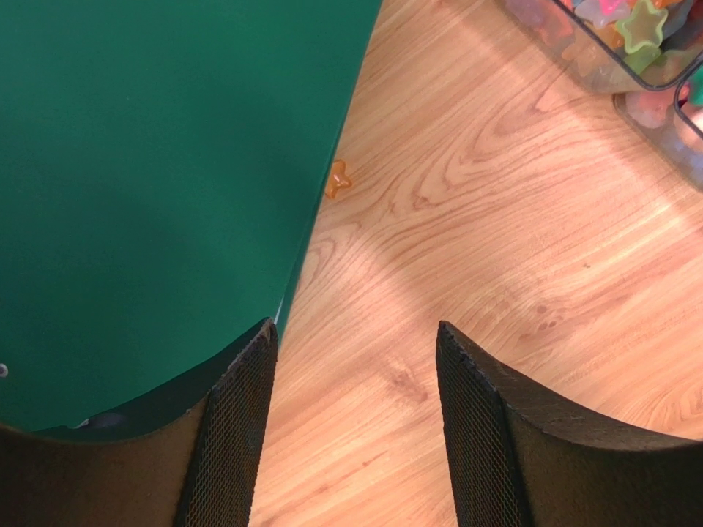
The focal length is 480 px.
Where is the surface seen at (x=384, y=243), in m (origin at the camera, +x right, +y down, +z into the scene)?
(0.018, -0.011, 0.268)

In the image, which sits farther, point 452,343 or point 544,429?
point 452,343

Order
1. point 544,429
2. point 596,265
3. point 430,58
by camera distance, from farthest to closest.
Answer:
point 596,265
point 430,58
point 544,429

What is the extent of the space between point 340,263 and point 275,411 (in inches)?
4.46

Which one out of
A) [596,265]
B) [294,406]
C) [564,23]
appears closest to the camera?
[564,23]

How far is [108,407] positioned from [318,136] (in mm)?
163

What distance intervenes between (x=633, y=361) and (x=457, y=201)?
5.58 inches

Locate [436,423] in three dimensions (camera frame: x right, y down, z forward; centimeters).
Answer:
(5.4, 10.2, 30.1)

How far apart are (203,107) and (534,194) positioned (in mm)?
170

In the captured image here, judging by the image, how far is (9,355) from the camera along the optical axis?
23.0 centimetres

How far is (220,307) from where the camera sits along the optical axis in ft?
0.726

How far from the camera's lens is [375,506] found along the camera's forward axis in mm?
328

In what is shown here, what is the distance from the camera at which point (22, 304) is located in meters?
0.228

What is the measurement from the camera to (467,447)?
0.337ft

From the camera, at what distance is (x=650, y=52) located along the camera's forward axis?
0.666 feet

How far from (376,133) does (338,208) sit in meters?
0.045

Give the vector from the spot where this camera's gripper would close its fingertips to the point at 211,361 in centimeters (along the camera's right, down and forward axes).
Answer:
(-3.2, 0.1, -4.4)

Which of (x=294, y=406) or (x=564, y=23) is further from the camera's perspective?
(x=294, y=406)

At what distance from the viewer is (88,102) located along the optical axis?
0.722 ft

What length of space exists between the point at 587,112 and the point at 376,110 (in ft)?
0.345

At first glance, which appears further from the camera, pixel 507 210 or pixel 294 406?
pixel 294 406

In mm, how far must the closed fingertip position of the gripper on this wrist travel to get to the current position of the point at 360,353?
147

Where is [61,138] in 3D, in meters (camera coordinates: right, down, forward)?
(-0.135, -0.058, 0.222)

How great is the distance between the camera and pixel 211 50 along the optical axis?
215mm

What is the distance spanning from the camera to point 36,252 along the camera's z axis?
226 mm

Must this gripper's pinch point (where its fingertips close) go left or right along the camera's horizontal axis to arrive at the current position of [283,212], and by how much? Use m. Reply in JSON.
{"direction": "left", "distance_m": 0.032}

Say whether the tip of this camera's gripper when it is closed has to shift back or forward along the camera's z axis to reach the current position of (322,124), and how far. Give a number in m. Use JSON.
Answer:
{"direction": "forward", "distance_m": 0.065}
